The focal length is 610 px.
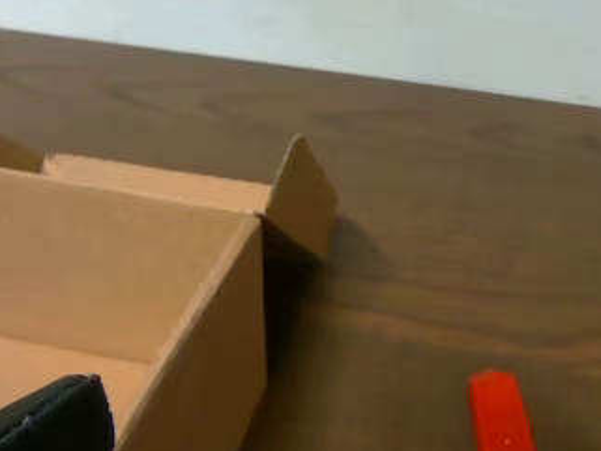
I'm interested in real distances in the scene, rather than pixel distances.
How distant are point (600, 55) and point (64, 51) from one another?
52.0 centimetres

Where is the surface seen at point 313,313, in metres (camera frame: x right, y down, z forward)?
(0.009, 0.047, 0.335)

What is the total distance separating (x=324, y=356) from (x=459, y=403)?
7.0 centimetres

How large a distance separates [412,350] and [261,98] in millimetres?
315

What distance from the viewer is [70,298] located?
0.982ft

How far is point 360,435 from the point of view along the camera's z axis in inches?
10.75

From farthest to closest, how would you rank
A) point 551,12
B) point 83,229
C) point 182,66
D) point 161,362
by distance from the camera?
1. point 182,66
2. point 551,12
3. point 83,229
4. point 161,362

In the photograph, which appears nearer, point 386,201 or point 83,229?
point 83,229

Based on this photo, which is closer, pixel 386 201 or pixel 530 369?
pixel 530 369

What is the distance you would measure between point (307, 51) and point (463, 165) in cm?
22.0

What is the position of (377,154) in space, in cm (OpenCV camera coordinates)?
(6.2, -5.6, 47.4)

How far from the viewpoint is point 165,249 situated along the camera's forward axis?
0.27m

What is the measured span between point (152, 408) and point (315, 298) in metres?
0.17

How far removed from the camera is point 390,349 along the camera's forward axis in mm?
313

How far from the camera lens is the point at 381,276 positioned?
35.8 centimetres

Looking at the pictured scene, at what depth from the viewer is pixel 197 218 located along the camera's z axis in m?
0.25

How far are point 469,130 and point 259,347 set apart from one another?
0.32 meters

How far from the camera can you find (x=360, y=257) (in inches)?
14.69

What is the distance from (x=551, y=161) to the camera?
468mm

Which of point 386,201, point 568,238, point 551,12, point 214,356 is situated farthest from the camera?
point 551,12

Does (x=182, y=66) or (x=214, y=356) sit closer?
(x=214, y=356)

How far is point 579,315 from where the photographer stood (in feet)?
1.07

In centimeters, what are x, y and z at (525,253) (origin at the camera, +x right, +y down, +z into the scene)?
(14.4, 1.8, 37.4)
